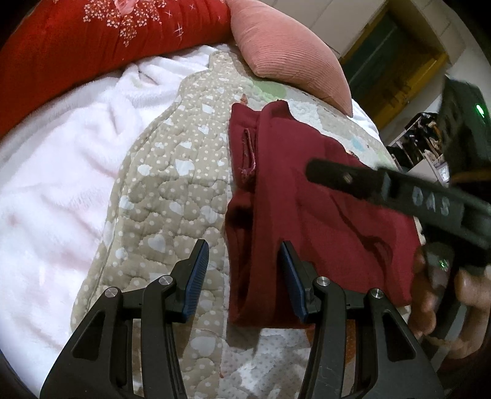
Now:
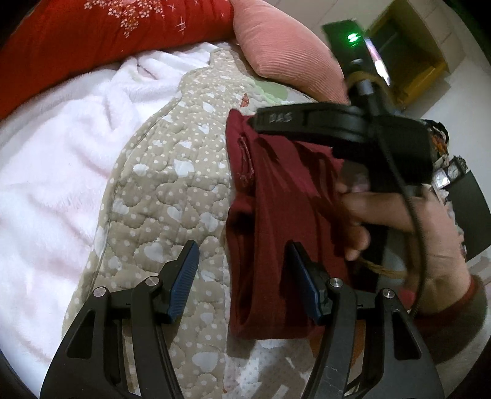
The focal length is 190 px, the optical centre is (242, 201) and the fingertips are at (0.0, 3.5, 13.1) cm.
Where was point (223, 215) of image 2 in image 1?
[222, 209]
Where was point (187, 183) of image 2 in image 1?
[188, 180]
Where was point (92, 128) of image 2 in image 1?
[99, 133]
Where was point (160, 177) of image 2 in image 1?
[162, 176]
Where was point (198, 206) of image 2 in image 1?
[199, 201]
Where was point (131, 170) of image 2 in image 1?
[135, 171]
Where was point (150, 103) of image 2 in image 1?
[152, 108]
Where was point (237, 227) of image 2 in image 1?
[235, 222]
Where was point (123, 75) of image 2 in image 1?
[125, 82]
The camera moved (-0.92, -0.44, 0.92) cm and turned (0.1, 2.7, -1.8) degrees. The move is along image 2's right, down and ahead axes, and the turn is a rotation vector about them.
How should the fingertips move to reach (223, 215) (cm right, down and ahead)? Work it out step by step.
Same point in image 1: (222, 209)
Lens distortion: small
With the camera's turn undone = (222, 209) rotated by (-0.1, -2.7, 1.8) degrees = (213, 209)
Shift in x = 213 − 223 = -10 px
Pixels from centre = 213 − 242 = -29 px
Depth = (focal length × move right − pixels from centre × move ahead) / shift = (190 × (-0.92) − (-29) × 0.92) / (-10) = (-174.8 − (-26.68)) / (-10) = -148.12 / (-10) = 14.8 cm
Right of the camera = (x − centre x) × depth / focal length = (223 − 242) × 14.8 / 190 = -1.5 cm
Down from the camera = (y − centre y) × depth / focal length = (215 − 201) × 14.8 / 190 = 1.1 cm
From the fingertips = (right, down, depth) − fingertips = (-1.5, 1.1, 14.8) − (0.0, 3.5, 13.1) = (-1.5, -2.4, 1.7) cm
Would closing now pinch that exact spot? no
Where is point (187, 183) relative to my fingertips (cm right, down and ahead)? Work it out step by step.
Same point in image 1: (188, 180)
Lens distortion: small
With the camera's turn undone = (188, 180) rotated by (-0.1, -2.7, 1.8) degrees = (179, 178)
Shift in x = 179 − 187 = -8 px, too small to triangulate
Depth by eye ≈ 13.7 cm
Right of the camera = (x − centre x) × depth / focal length = (187 − 242) × 13.7 / 190 = -4.0 cm
Down from the camera = (y − centre y) × depth / focal length = (183 − 201) × 13.7 / 190 = -1.3 cm
From the fingertips = (right, down, depth) − fingertips = (-4.0, -1.3, 13.7) − (0.0, 3.5, 13.1) = (-4.0, -4.8, 0.6) cm
Would closing now pinch that exact spot? no
